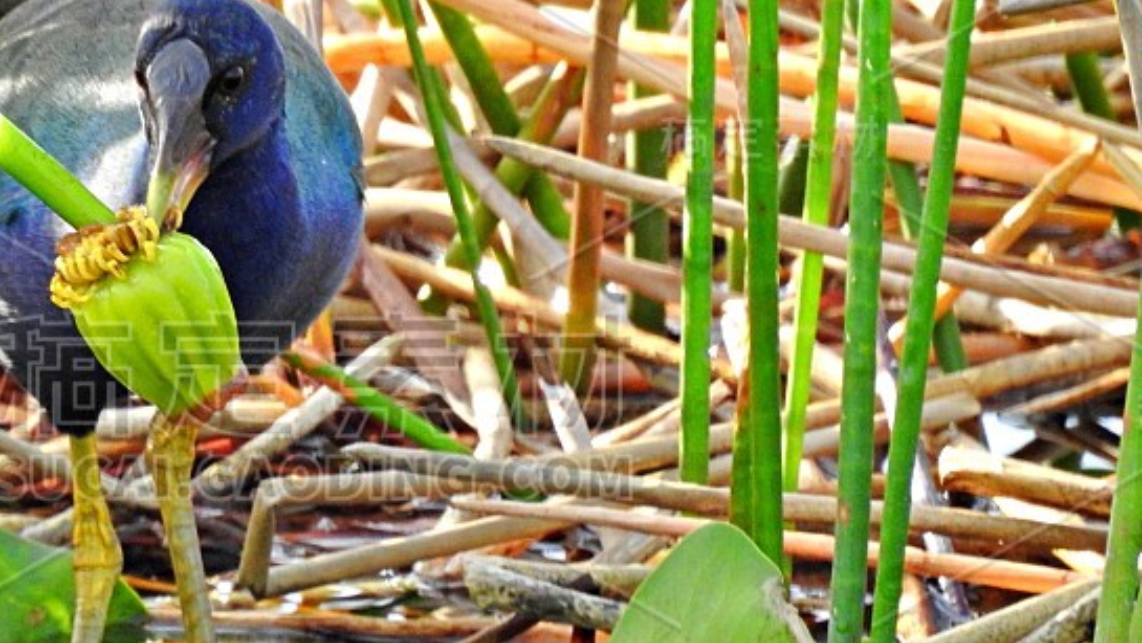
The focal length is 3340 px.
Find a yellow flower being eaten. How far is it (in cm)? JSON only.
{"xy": [149, 308], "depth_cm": 71.5}
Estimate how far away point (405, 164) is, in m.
1.26
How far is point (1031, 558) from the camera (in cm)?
101.1
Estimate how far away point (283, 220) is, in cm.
96.6
